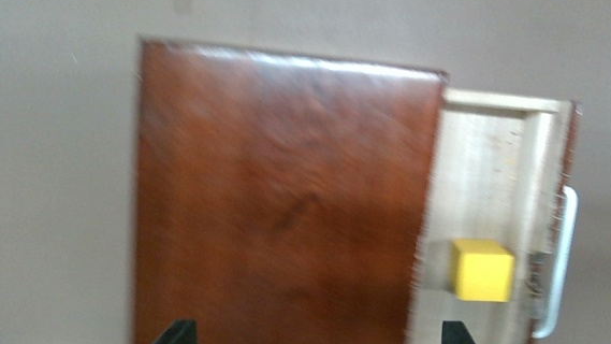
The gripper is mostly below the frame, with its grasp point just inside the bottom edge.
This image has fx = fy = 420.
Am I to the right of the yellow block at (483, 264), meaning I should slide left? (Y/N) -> N.
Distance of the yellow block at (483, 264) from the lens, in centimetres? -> 40 cm.
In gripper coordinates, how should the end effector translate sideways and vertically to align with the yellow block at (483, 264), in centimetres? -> 14 cm right; 4 cm down.
